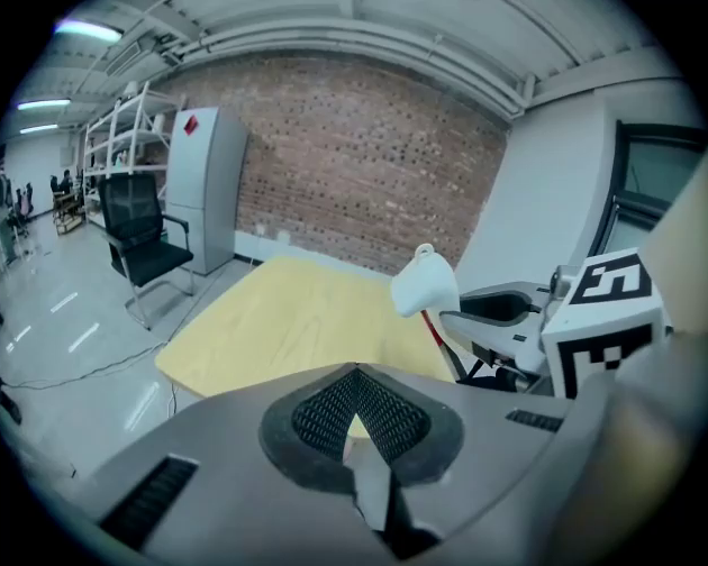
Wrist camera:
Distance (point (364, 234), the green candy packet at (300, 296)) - Green candy packet not visible
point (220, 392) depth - 0.6 feet
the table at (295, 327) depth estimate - 1.2 feet
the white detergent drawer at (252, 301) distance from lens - Can't see any white detergent drawer
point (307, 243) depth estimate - 5.6 feet
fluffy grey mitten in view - No
